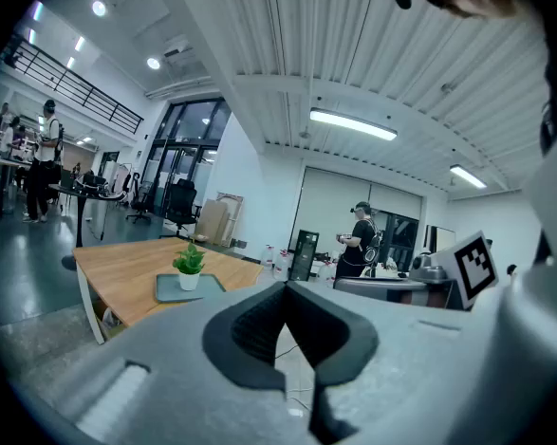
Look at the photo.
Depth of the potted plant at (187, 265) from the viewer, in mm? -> 608
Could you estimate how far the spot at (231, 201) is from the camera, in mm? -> 3367
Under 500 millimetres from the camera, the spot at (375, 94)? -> Nope
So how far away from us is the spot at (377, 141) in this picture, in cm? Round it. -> 204
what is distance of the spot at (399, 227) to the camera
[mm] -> 3306
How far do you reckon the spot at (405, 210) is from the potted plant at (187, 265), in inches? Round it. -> 188
